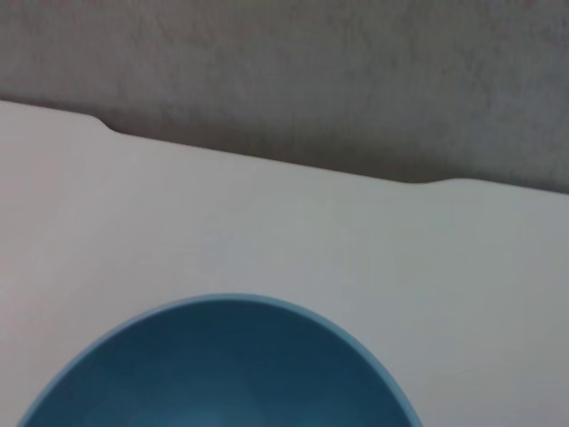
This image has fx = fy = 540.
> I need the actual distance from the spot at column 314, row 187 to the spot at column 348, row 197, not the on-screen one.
The Euclidean distance from the spot at column 314, row 187 to the spot at column 348, row 197 measures 3.6 cm.
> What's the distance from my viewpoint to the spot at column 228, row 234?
Measured from the camera, the spot at column 228, row 234 is 46.3 cm away.
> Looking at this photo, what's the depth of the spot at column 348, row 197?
The distance from the camera to the spot at column 348, row 197 is 50.2 cm.
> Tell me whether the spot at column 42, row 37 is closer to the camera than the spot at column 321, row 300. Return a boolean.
false
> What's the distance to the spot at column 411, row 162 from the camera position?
The distance from the camera to the spot at column 411, row 162 comes out to 54.1 cm.
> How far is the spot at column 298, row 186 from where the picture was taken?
Measured from the camera, the spot at column 298, row 186 is 51.6 cm away.
